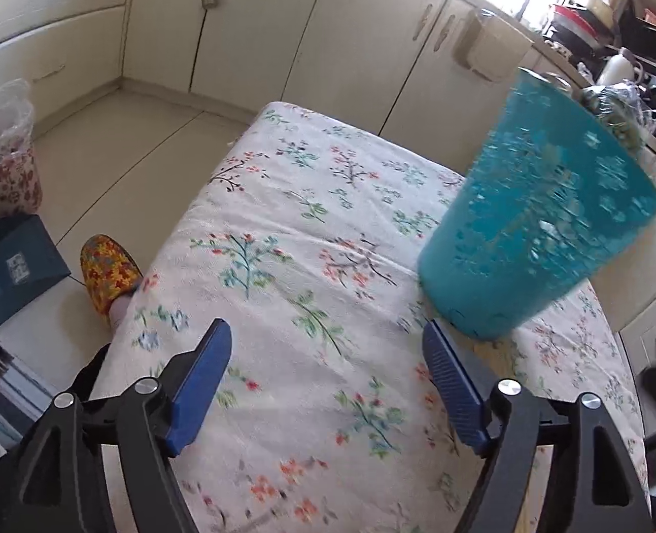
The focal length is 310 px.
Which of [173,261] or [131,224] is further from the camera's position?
[131,224]

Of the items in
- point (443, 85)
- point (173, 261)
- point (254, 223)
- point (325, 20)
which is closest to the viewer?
point (173, 261)

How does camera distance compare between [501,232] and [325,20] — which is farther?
[325,20]

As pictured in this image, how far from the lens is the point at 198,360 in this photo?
0.090 metres

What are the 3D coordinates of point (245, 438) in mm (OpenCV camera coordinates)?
(-34, 73, 113)

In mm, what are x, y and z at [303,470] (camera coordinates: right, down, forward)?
(-10, 88, 112)

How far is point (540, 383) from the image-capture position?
0.195 meters

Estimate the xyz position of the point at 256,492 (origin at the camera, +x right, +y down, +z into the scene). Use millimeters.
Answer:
(-28, 92, 99)

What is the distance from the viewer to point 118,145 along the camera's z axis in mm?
788

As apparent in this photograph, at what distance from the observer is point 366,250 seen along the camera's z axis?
0.711ft

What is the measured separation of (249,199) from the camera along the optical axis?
7.98 inches

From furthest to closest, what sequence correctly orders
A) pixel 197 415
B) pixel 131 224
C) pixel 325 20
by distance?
pixel 325 20 → pixel 131 224 → pixel 197 415

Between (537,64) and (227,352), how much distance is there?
1178 mm

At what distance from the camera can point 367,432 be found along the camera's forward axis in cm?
13.4

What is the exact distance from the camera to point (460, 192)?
0.622 ft

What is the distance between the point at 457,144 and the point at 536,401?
112.0 centimetres

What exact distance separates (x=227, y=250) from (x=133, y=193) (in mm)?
732

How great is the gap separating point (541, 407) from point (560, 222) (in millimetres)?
102

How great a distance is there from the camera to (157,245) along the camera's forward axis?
0.648 meters

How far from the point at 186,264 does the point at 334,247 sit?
9.5 centimetres

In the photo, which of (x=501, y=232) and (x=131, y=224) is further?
(x=131, y=224)

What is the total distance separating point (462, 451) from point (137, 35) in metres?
1.436

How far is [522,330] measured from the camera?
0.226m
